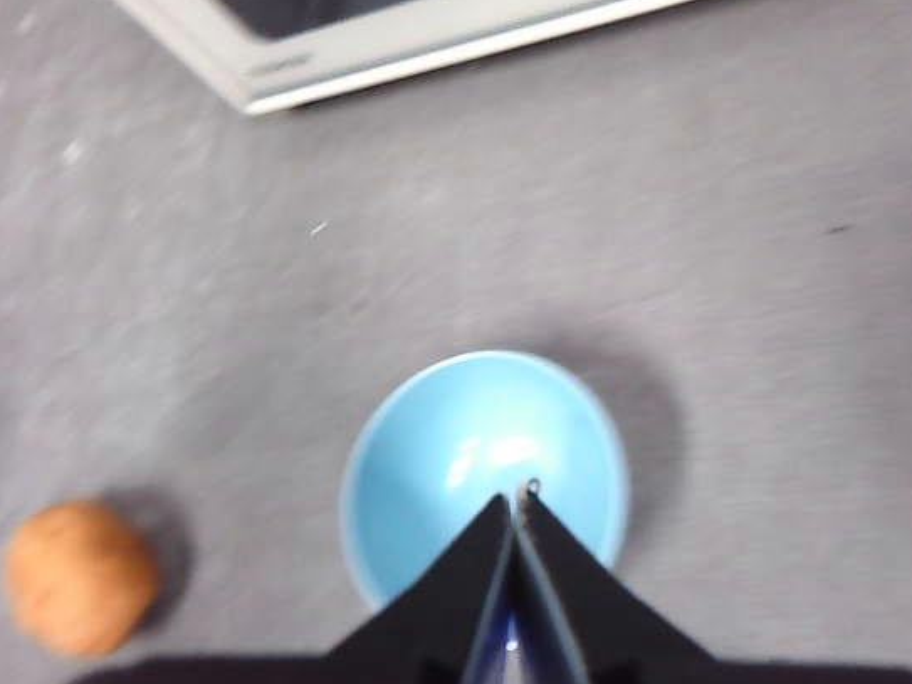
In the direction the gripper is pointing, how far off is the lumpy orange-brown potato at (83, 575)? 19.0 cm
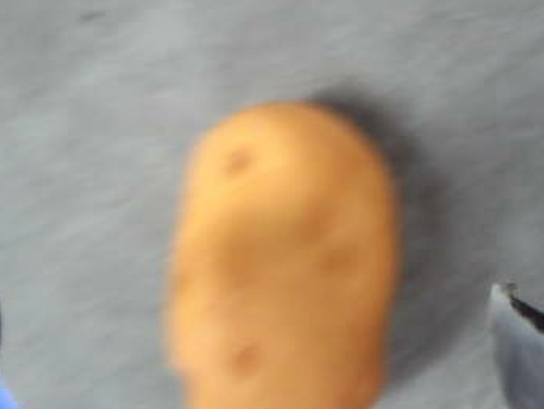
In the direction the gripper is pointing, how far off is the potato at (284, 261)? 3.4 cm
